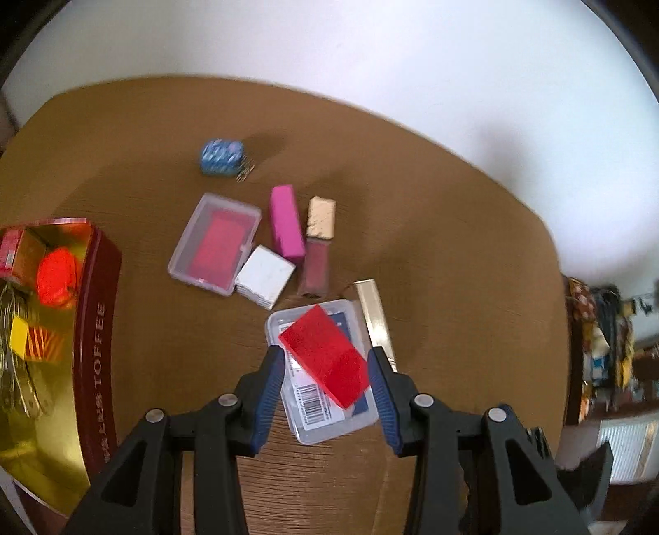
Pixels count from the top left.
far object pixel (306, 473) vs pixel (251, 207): Pixel (251, 207).
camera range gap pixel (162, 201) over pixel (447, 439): 13.3 cm.
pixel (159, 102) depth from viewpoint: 21.9 cm.
